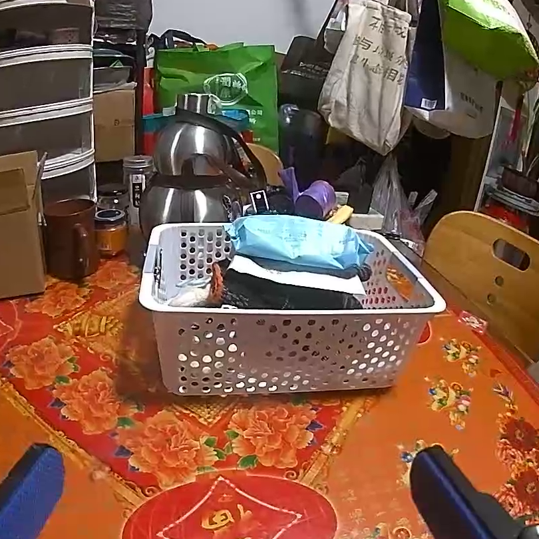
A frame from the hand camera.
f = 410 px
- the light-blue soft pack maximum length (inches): 5.5
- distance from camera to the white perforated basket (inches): 15.0
